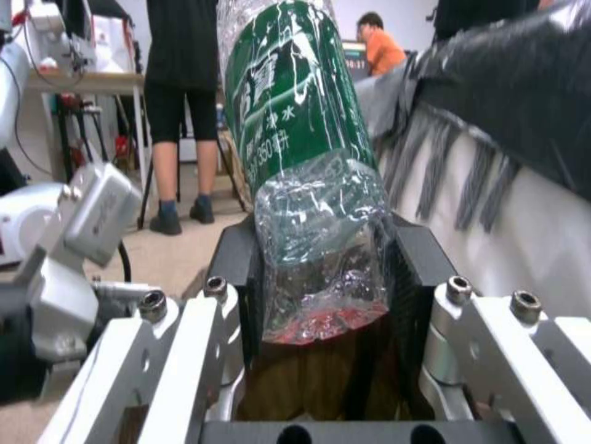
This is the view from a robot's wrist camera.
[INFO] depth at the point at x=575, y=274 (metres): 0.231
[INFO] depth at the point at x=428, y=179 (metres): 0.378
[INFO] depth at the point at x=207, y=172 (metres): 1.639
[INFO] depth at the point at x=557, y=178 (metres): 0.242
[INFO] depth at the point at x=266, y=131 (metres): 0.122
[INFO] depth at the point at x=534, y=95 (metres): 0.261
